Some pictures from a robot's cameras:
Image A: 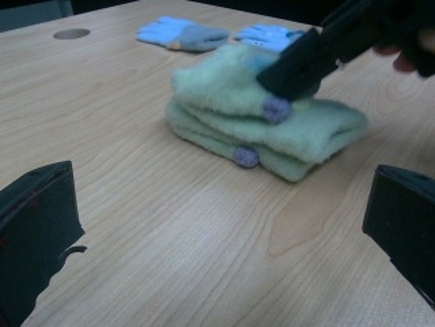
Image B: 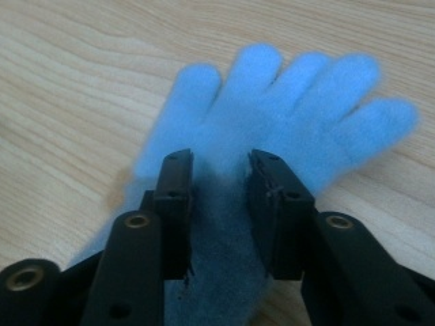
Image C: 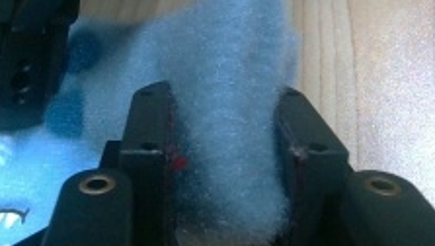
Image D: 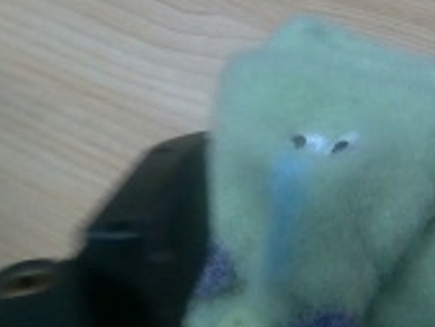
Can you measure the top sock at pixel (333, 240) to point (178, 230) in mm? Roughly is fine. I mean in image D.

48 mm.

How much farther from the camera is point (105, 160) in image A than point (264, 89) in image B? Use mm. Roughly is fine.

80 mm.

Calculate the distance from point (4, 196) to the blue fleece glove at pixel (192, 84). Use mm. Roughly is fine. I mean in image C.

54 mm.

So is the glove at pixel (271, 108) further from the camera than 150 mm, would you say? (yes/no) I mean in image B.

No.

